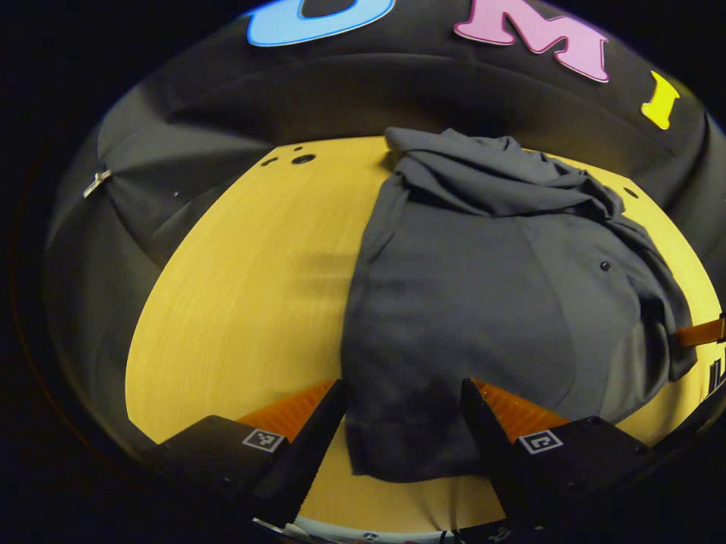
[INFO] closer to camera (the surface at 424,276 vs the surface at 330,354): The surface at 330,354
[INFO] closer to camera (the surface at 499,294 vs the surface at 466,127): The surface at 499,294
[INFO] closer to camera (the surface at 575,314 vs the surface at 528,119): The surface at 575,314
[INFO] range the surface at 528,119 to the surface at 379,328: 22.8 inches
[INFO] the surface at 379,328 z distance from camera: 7.6 inches
